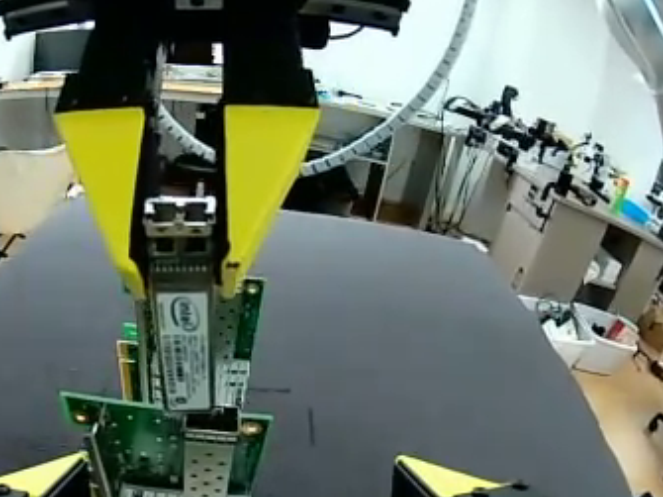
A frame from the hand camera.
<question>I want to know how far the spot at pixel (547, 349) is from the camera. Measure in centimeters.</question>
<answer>48.1cm</answer>
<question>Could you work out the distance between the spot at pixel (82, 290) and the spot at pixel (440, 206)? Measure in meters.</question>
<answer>2.617m</answer>
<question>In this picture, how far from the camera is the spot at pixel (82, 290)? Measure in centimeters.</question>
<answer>36.7cm</answer>
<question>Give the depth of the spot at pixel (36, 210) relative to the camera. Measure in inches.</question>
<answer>45.1in</answer>
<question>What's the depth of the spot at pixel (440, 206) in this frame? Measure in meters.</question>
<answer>2.764m</answer>
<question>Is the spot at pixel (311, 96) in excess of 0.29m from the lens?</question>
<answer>No</answer>
